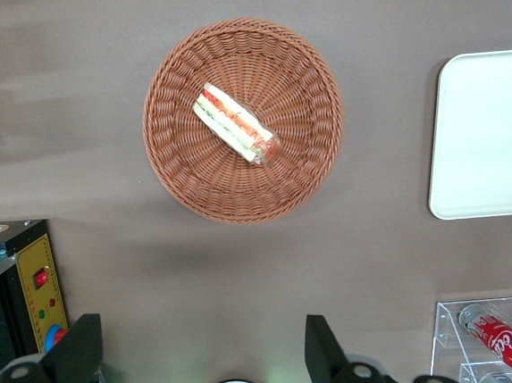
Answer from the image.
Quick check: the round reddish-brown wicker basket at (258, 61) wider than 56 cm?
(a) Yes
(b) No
b
